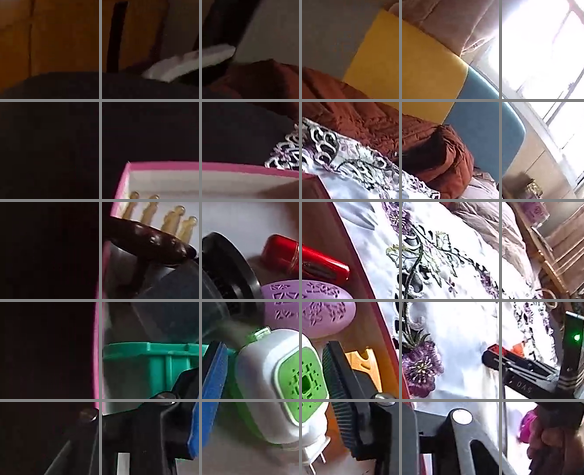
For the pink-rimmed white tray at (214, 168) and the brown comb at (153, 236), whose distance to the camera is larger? The pink-rimmed white tray.
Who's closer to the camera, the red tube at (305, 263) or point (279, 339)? Point (279, 339).
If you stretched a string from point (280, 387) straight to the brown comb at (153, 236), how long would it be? 0.102 m.
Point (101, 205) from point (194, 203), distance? 0.088 m.
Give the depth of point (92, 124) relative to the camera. 0.264 m.
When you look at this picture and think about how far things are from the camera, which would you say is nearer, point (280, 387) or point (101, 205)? Point (280, 387).
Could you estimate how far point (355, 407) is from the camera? 0.068 m.
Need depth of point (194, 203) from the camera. 0.230 m.
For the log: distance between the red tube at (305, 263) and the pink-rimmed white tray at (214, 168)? 0.120 m.
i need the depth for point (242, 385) 0.113 m.
